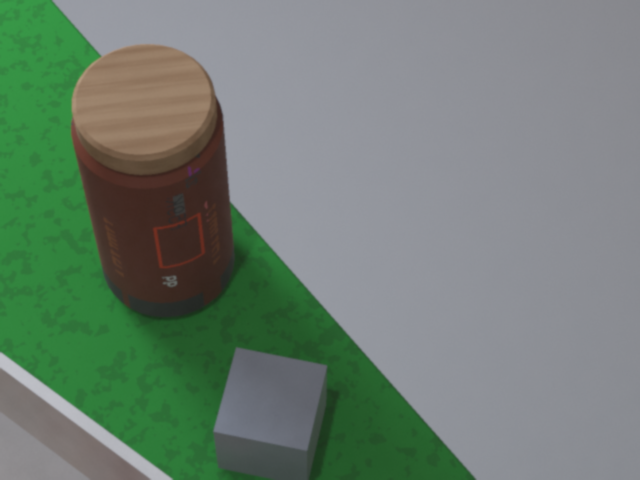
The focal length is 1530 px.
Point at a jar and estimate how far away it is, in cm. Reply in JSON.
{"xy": [155, 177], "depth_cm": 67.7}
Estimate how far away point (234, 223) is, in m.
0.819
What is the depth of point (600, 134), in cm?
168.5
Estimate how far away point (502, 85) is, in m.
1.718
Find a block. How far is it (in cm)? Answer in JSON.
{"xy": [270, 416], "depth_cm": 71.4}
